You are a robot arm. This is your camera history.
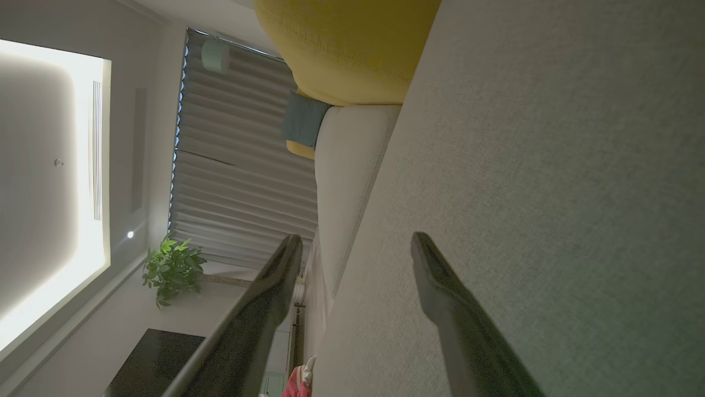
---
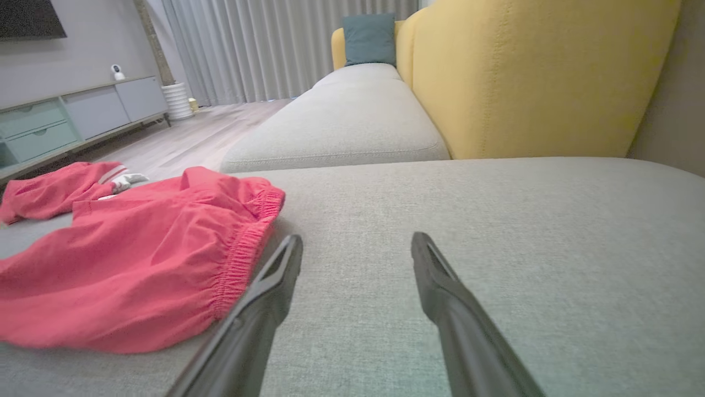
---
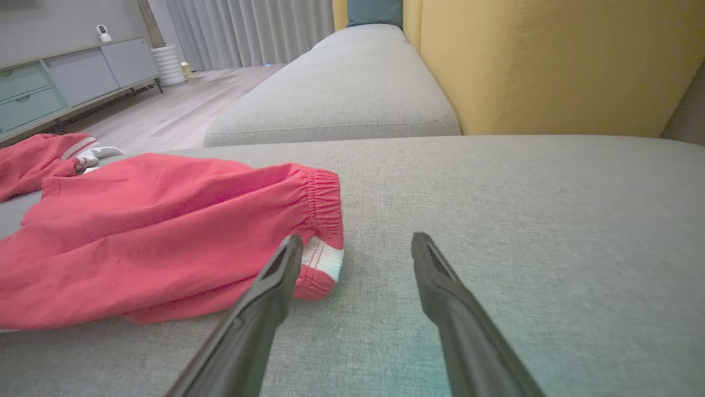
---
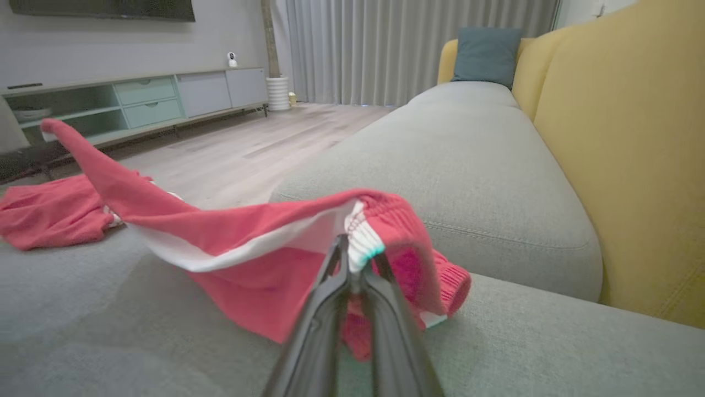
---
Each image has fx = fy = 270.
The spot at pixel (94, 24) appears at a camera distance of 1.71m.
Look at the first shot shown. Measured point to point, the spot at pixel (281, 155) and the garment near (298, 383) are 3.50m apart.
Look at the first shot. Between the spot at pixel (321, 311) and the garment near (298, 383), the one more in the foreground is the garment near (298, 383).
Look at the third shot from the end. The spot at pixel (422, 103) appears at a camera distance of 1.04m.
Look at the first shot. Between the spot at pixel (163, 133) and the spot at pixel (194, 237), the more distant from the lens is the spot at pixel (194, 237).
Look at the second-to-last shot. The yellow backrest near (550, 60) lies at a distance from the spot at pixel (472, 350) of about 0.49m.
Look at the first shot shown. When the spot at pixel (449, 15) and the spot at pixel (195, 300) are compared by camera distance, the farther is the spot at pixel (195, 300).
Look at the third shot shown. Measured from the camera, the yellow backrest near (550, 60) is 0.38m away.
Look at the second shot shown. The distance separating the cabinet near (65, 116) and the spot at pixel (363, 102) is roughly 2.29m.
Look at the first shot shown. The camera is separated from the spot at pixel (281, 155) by 3.76m.
